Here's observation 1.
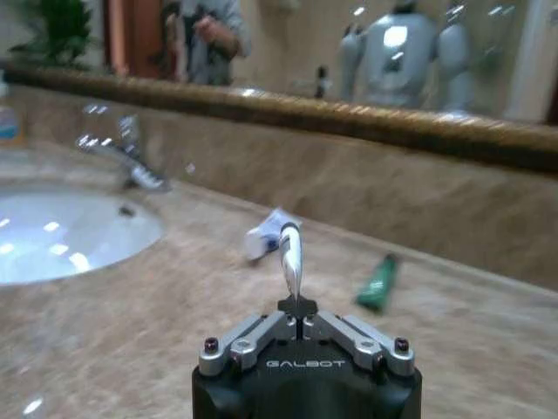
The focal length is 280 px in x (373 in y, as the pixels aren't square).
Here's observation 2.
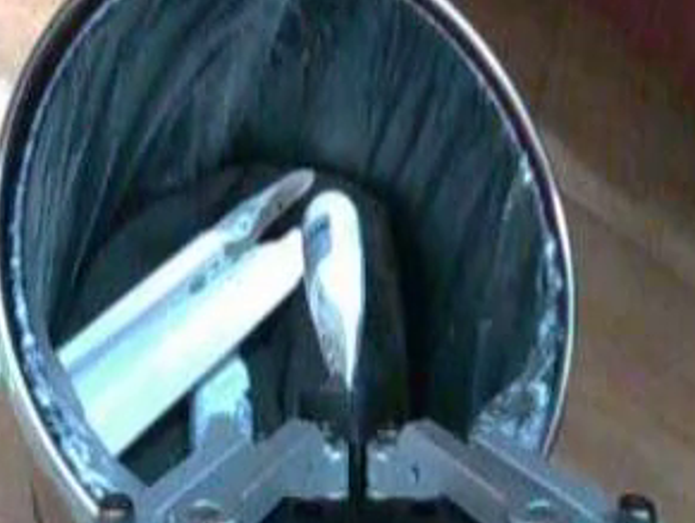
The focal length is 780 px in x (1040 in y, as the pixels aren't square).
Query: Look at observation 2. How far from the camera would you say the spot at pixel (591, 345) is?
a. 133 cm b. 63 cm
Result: b.
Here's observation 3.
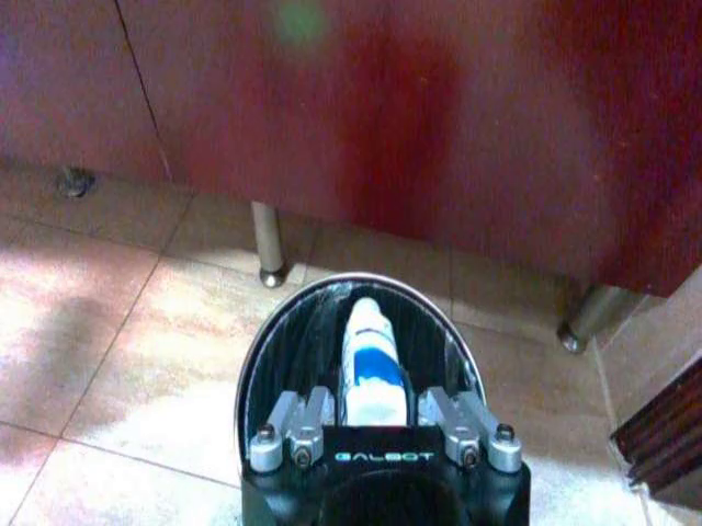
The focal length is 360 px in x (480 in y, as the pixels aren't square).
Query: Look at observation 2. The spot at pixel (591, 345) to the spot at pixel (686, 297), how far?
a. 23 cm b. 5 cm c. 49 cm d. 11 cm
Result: d.
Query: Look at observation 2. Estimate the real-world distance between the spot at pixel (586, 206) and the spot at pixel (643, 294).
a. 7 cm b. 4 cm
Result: a.
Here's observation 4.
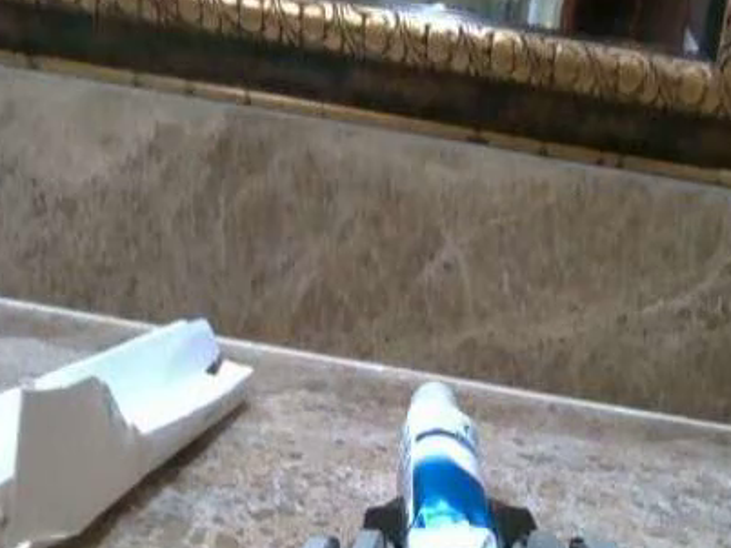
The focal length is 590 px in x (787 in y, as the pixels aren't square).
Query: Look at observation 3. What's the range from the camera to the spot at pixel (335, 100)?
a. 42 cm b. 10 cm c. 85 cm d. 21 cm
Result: a.
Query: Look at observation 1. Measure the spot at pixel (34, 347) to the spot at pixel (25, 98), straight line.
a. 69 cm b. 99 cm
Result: b.
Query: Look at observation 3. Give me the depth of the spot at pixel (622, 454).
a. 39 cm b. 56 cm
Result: b.
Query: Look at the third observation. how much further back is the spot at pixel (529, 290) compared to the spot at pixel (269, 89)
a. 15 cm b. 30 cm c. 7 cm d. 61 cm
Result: b.
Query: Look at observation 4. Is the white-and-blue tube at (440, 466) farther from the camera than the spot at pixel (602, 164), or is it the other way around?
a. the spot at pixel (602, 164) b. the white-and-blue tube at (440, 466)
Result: a.
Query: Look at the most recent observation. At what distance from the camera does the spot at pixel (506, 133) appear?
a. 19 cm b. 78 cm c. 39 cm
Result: c.
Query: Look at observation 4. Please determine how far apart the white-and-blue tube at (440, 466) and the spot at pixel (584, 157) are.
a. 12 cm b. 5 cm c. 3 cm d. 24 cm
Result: d.
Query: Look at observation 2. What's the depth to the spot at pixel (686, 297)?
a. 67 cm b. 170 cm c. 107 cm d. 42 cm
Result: a.
